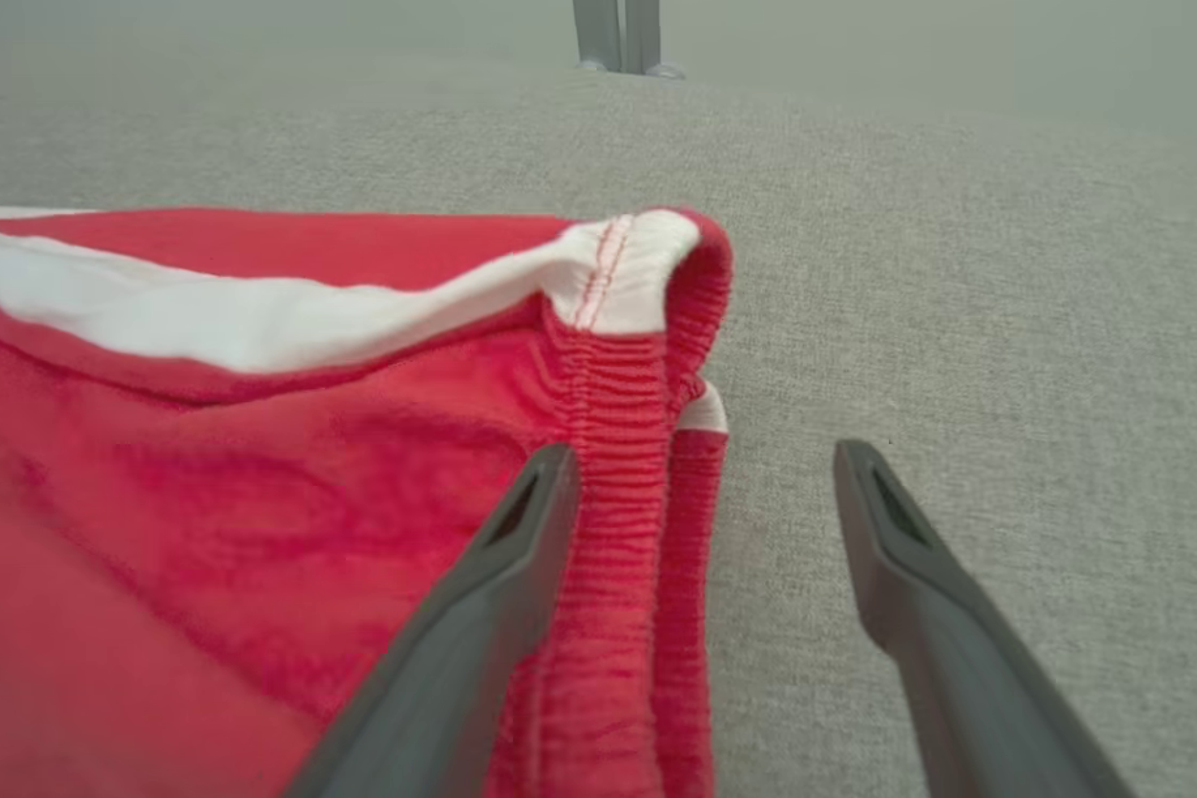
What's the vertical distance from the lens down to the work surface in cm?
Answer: 13.2cm.
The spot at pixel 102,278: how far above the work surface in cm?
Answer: 3.6cm.
